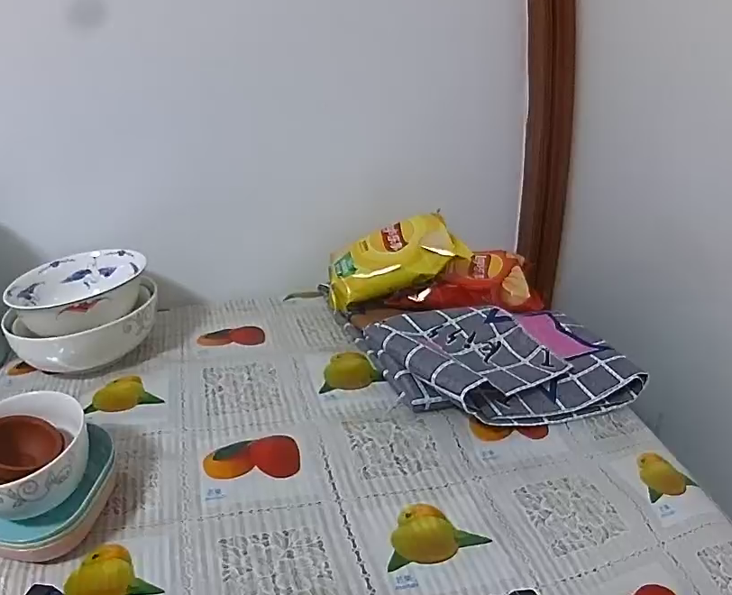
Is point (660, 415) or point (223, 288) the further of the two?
point (223, 288)

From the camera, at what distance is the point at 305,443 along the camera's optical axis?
0.481 m

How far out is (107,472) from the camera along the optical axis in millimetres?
379

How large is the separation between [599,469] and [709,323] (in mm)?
275

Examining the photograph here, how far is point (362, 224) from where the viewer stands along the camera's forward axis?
32.21 inches

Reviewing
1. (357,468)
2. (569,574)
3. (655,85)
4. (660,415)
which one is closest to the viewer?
(569,574)

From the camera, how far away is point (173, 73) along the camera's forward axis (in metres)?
0.653

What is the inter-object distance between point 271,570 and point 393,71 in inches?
26.01

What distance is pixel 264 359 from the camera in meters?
0.617

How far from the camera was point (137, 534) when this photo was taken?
1.206 ft

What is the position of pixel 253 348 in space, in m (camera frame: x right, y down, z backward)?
(-0.131, 0.059, -0.641)

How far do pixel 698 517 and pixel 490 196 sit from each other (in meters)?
0.586

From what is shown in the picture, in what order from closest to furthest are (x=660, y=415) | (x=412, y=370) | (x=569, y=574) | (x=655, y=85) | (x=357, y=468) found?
(x=569, y=574) < (x=357, y=468) < (x=412, y=370) < (x=655, y=85) < (x=660, y=415)

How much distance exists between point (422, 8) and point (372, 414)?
0.576 metres

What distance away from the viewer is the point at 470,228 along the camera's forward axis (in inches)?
34.68

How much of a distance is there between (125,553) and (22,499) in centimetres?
8.8

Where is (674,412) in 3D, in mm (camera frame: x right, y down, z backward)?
(414, 124, -648)

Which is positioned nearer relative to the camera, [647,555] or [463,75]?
[647,555]

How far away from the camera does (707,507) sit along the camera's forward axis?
417mm

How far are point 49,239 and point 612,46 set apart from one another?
81.5 centimetres

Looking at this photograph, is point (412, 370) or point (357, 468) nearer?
point (357, 468)

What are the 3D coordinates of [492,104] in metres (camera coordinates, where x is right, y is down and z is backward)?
(0.199, -0.306, -0.814)

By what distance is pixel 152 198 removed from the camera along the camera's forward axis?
2.304ft
